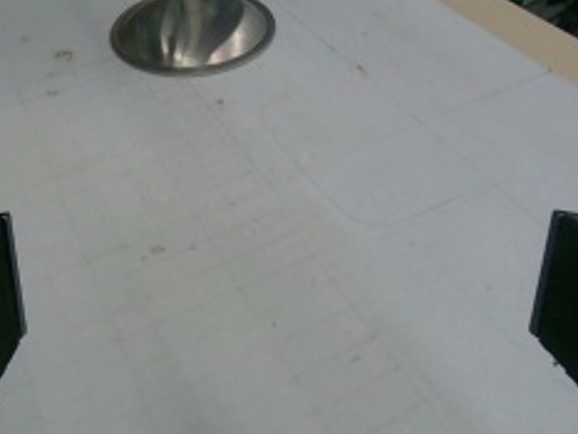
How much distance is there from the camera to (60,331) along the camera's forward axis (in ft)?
0.902

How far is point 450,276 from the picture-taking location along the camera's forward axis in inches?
12.33

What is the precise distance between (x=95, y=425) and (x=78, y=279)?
0.285 ft

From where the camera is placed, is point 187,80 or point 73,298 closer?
point 73,298

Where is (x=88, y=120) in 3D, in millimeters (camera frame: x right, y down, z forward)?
(-151, -73, 389)

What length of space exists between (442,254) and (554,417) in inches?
3.85

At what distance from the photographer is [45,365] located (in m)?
0.261

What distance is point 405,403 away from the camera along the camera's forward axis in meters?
0.263

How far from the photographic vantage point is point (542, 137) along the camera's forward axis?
39.5 centimetres

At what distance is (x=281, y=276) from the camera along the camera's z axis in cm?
30.6

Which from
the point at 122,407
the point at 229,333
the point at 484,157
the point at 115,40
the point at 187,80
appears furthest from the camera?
the point at 115,40

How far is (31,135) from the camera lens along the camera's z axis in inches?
14.79

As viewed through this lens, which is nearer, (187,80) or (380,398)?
(380,398)

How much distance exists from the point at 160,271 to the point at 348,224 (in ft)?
0.383

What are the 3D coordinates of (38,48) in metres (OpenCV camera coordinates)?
(-0.222, -0.150, 0.451)

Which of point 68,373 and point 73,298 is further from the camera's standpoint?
point 73,298

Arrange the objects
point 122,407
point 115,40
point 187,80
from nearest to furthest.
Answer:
1. point 122,407
2. point 187,80
3. point 115,40

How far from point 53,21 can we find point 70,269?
298 mm

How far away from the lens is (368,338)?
0.934 ft

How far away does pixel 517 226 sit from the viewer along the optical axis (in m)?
0.339

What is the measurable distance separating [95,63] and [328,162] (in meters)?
0.222

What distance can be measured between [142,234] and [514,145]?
0.846ft

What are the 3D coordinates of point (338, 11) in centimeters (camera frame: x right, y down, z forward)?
(4.4, -19.0, 50.3)
